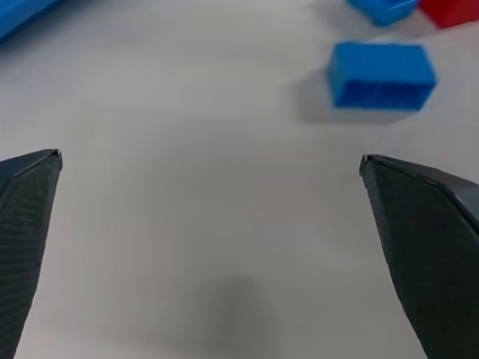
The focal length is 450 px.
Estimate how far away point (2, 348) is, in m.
0.07
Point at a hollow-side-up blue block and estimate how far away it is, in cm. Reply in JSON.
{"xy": [371, 76], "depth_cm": 16.0}
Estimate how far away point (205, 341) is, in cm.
11.2
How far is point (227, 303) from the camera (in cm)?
11.8
